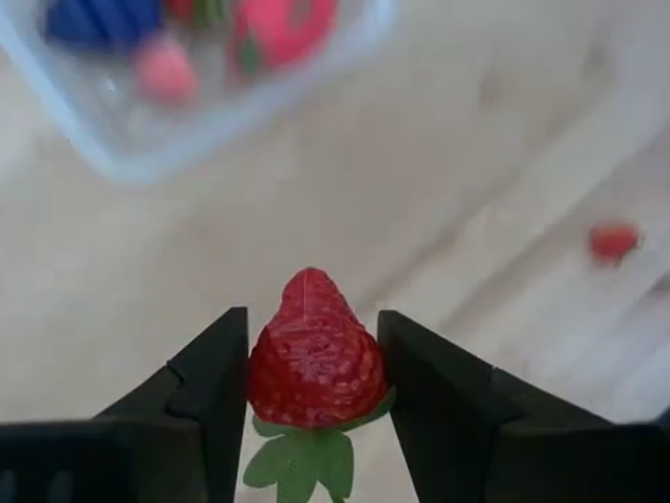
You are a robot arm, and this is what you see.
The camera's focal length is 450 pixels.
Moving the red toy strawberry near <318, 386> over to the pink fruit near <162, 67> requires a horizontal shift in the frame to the left.
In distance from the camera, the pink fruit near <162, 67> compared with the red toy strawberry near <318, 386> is farther.
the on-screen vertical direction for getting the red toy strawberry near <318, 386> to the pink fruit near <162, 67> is up
